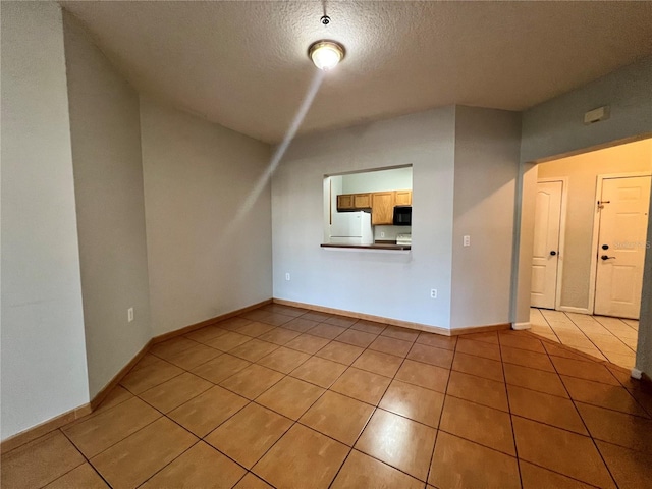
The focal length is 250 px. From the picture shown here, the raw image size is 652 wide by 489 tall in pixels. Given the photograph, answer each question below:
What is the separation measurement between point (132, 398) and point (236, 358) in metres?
0.82

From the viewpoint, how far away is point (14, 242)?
1.40 meters

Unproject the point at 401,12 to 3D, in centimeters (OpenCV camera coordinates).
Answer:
(46, -142, 154)

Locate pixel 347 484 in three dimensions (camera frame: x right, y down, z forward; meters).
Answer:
(0.11, 1.16, 1.22)

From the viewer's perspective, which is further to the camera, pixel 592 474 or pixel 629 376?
pixel 629 376

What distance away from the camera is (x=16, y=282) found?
142 cm

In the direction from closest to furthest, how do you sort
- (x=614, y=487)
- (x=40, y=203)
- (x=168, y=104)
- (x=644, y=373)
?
(x=614, y=487) → (x=40, y=203) → (x=644, y=373) → (x=168, y=104)

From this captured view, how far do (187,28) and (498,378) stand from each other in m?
3.48

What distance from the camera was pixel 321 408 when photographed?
1.75 metres

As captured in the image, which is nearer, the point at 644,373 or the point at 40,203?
the point at 40,203

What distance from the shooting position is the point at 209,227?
10.6 feet

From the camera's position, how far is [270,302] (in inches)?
167

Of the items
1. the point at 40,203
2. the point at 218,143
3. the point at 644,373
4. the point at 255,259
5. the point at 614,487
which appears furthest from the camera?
the point at 255,259

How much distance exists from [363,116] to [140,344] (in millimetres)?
3446

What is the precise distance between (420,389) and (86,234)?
8.73 ft

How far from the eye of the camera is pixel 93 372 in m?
1.75

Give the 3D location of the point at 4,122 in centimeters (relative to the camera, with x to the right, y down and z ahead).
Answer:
(-174, -66, 136)

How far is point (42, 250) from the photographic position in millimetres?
1495

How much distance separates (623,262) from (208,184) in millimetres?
5576

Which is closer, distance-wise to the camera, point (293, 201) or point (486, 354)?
point (486, 354)

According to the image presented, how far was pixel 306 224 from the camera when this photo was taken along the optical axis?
3.89 meters

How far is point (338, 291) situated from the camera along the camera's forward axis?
145 inches

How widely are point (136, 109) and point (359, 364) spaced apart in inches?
128
